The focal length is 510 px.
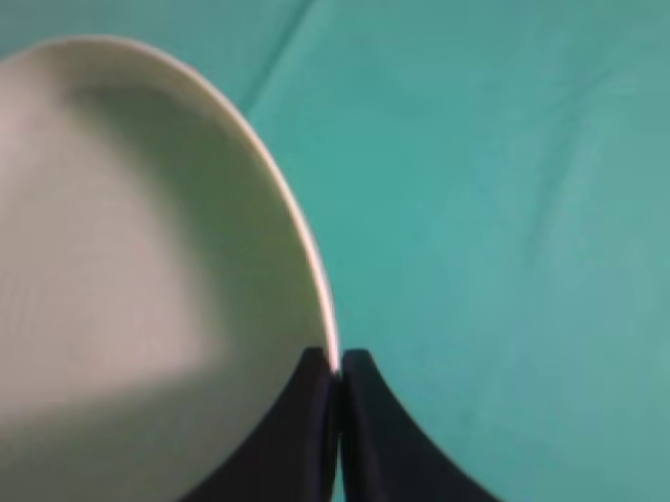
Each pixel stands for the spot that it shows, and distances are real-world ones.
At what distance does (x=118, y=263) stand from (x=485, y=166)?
0.676 feet

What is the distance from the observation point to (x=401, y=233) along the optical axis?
0.913ft

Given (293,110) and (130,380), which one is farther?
(293,110)

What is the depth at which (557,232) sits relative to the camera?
0.947ft

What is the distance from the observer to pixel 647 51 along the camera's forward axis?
0.30m

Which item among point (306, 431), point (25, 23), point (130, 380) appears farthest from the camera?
point (25, 23)

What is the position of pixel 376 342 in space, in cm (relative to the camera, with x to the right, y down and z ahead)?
(2.1, 5.9, 27.2)

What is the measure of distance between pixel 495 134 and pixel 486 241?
0.199 ft

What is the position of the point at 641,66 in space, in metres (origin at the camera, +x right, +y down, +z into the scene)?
(0.178, -0.097, 0.303)

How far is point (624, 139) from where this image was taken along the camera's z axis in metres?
0.30

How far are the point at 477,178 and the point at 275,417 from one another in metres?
0.23

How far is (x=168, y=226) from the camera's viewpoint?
14.7 cm

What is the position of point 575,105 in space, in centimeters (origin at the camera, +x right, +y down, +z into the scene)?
(13.6, -7.3, 29.6)

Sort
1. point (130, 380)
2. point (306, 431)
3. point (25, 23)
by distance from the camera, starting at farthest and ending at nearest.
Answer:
point (25, 23), point (130, 380), point (306, 431)

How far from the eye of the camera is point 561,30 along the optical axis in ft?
0.98

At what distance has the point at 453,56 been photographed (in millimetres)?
290

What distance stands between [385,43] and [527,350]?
7.31 inches

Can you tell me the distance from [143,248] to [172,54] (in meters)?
0.16

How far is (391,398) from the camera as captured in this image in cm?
9.3

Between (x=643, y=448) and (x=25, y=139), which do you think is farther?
(x=643, y=448)

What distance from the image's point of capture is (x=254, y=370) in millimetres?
138

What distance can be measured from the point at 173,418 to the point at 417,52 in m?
0.23

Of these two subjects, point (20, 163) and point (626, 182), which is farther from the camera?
point (626, 182)
